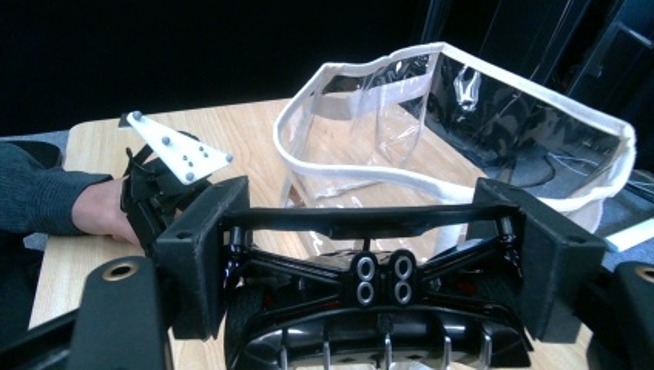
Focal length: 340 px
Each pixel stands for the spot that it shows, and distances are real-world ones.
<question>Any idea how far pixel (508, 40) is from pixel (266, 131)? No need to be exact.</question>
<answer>49 inches</answer>
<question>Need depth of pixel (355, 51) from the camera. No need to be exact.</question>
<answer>57 inches</answer>
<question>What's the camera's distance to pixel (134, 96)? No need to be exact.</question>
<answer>47 inches</answer>
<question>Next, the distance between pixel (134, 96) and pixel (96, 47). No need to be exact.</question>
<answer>8 inches</answer>
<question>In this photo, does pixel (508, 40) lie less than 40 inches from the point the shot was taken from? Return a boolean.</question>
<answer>false</answer>
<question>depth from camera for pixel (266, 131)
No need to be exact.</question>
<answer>23 inches</answer>
